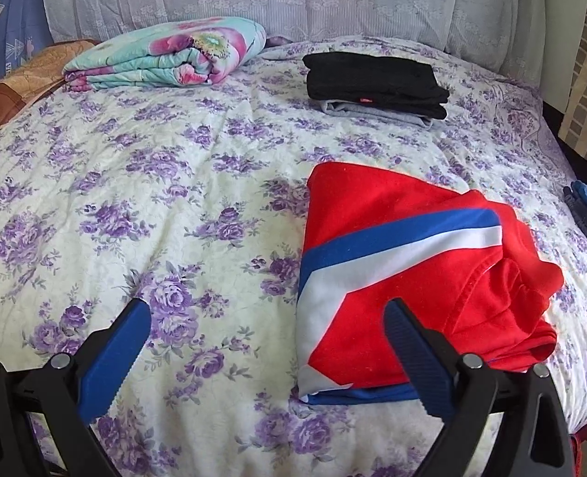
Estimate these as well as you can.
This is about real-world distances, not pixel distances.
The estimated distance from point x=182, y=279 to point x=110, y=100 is 16.9 in.
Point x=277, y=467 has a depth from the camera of 4.4 in.
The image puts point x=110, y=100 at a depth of 15.5 in.
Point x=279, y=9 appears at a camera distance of 26.2 in.
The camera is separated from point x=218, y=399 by 5.2 in.
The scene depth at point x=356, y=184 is 8.6 in.
